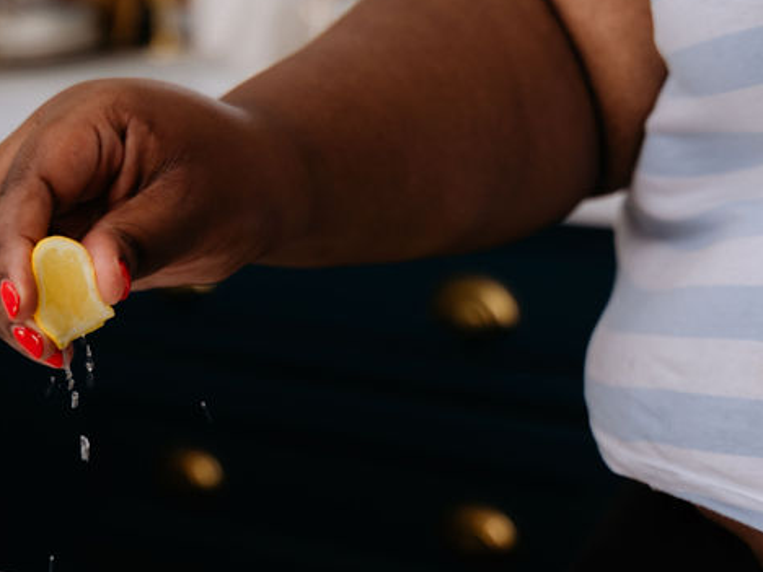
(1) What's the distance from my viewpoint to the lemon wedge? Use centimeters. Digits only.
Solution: 97.6
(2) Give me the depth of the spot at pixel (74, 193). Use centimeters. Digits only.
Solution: 102.0
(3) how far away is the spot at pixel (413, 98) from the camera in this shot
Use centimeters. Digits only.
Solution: 124.8
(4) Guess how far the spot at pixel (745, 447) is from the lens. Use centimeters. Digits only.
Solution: 111.7
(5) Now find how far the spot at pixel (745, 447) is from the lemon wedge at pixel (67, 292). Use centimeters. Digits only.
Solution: 30.7
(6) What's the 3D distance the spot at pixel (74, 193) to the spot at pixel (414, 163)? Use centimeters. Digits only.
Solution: 27.1
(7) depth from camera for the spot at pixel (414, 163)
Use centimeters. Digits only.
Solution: 125.2
